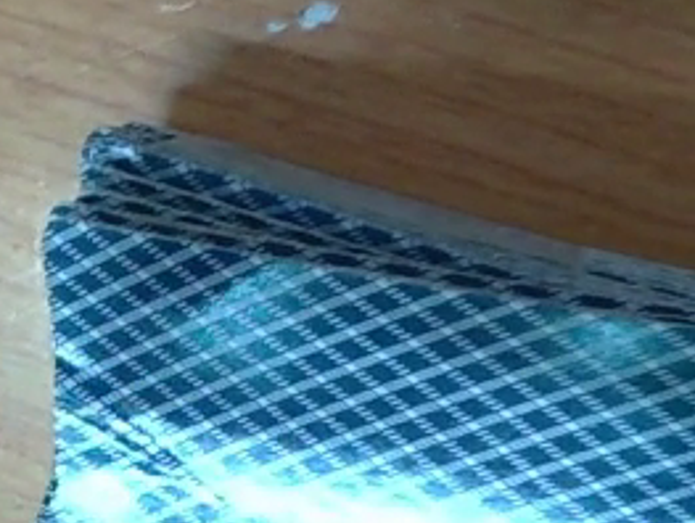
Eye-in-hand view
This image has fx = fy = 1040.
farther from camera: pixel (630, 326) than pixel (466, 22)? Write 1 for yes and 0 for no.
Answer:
0
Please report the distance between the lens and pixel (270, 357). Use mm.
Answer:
100 millimeters
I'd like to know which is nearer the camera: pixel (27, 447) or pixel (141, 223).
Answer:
pixel (141, 223)
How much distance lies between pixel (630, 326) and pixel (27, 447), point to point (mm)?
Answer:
95 millimeters
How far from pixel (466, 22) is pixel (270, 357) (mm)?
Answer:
42 millimeters
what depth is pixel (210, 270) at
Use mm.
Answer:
100 millimeters
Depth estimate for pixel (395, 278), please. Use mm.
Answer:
96 millimeters
